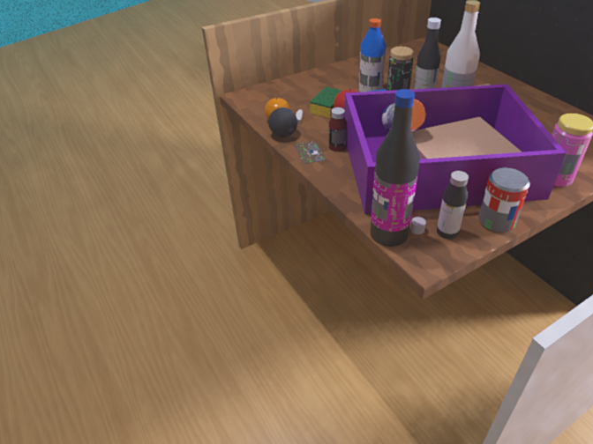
Between the spot at (372, 144) and the can at (503, 199), the nearer to the camera turns out to be the can at (503, 199).
Between the jar at (573, 144) and the sponge at (324, 102), the greater distance from the camera belongs to the sponge.
The can at (503, 199) and the bottle at (395, 176) are 0.23 m apart.
